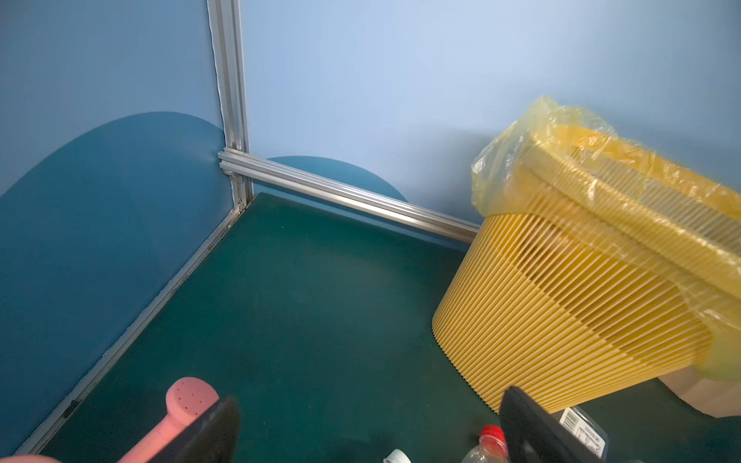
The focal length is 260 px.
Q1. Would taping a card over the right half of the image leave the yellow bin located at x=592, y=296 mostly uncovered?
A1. no

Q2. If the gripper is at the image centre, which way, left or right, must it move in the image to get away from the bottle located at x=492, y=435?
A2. left

